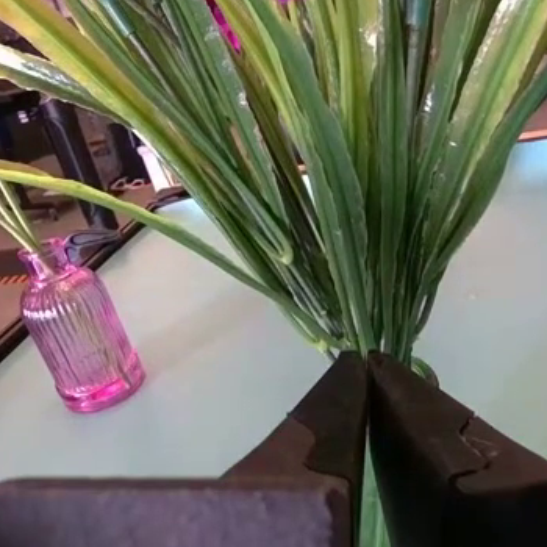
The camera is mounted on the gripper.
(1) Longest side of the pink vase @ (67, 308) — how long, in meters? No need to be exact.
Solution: I make the pink vase @ (67, 308) about 0.12 meters.
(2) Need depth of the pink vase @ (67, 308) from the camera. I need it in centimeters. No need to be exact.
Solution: Approximately 35 centimeters.
